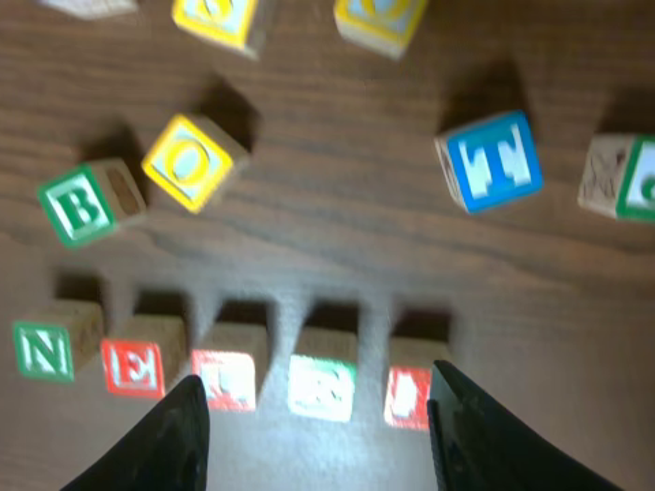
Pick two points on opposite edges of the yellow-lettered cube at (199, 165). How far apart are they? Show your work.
Physical size ≈ 3.2 cm
Edge pixels: (163, 134), (223, 185)
Size in pixels = √((223 − 163)² + (185 − 134)²) = 79 px
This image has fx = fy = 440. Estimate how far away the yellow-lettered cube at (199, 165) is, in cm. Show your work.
Depth = focal length × physical size ÷ size in pixels = 440 × 3.2 ÷ 79 = 17.8 cm
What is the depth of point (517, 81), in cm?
18.7
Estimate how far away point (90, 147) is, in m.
0.219
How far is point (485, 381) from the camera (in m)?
0.224
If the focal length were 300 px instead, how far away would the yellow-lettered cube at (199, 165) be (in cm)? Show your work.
Depth = focal length × physical size ÷ size in pixels = 300 × 3.2 ÷ 79 = 12.2 cm
